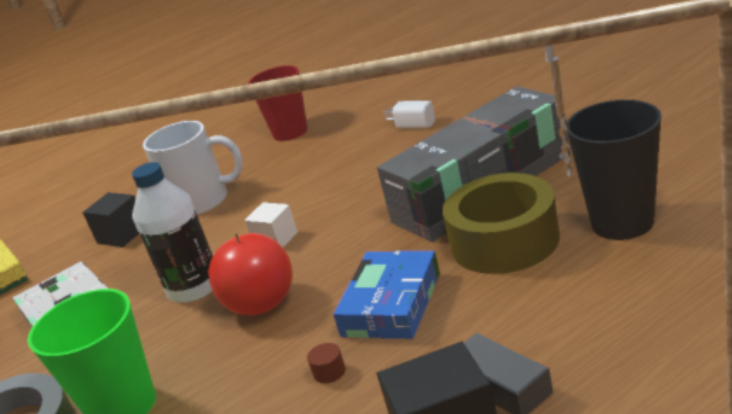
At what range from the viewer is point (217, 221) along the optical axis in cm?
108.4

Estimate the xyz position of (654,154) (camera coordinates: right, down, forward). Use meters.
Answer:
(0.257, -0.047, 0.817)

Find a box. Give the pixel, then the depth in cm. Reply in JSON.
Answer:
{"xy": [470, 157], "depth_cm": 92.9}

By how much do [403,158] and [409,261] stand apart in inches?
5.36

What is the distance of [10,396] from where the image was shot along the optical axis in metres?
0.843

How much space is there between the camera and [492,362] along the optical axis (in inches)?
27.97

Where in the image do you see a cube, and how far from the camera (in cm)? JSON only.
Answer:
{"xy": [272, 222], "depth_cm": 97.5}

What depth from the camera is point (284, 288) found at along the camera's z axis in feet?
2.855

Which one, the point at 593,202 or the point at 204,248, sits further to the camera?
the point at 204,248

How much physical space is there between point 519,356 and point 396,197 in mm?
284

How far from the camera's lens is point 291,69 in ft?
4.052

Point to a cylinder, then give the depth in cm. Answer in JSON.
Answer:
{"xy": [326, 363], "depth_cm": 76.7}

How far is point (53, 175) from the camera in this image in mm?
1330

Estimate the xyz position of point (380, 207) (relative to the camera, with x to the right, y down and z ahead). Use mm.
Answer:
(17, 0, 1020)

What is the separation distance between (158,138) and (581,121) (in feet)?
1.753

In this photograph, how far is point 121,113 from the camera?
420 mm

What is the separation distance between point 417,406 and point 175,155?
552 mm

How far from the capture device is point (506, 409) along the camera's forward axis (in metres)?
0.697
